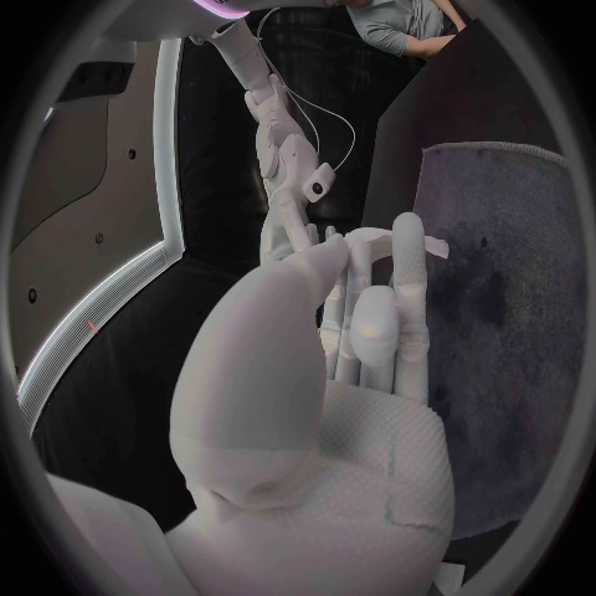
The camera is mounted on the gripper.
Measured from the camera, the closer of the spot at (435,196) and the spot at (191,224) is the spot at (435,196).
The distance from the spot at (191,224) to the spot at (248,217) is 21.0 in.
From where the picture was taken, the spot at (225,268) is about 49.3 in away.
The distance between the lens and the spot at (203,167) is 39.7 in.
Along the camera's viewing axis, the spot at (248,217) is 45.6 in out.
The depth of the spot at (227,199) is 43.5 in.
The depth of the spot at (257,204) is 43.9 in.
